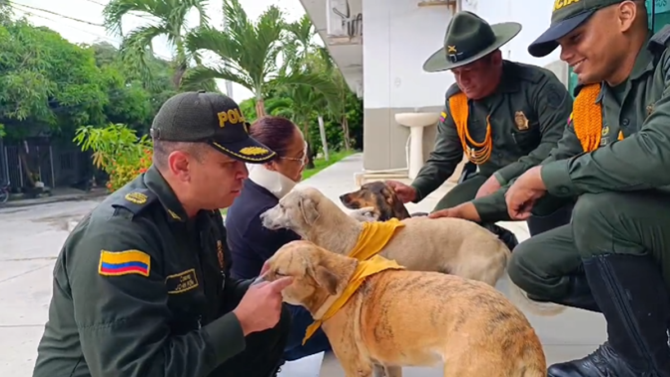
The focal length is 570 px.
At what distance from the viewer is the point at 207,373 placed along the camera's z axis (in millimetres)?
1740

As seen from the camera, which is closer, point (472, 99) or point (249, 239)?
point (249, 239)

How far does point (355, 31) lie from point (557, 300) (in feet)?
43.9

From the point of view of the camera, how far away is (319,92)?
56.7ft

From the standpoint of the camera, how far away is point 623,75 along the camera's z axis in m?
2.15

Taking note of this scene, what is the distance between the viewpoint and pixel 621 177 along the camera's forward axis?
6.00 feet

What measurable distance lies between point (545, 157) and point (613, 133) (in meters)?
1.02

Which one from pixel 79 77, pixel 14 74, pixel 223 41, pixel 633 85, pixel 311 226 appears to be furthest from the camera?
pixel 79 77

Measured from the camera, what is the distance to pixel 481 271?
3107mm

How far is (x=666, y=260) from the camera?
1.86 m

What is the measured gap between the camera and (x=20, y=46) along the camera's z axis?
17.6m

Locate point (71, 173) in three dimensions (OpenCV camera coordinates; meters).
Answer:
(-9.94, -0.55, 21.64)

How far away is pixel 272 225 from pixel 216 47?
1103 cm

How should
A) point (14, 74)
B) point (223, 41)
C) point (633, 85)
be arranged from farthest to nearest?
point (14, 74) → point (223, 41) → point (633, 85)

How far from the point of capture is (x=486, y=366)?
5.76 feet

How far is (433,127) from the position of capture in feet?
33.7

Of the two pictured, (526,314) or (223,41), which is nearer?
(526,314)

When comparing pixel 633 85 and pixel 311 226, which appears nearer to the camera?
pixel 633 85

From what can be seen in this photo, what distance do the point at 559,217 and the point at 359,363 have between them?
1.50 meters

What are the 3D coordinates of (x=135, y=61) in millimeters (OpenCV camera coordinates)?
(-5571, -3553, 16031)

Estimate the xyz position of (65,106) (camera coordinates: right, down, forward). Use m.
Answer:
(-9.31, -2.81, 19.81)

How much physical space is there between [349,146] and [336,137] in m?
1.18

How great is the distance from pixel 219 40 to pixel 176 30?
2742mm
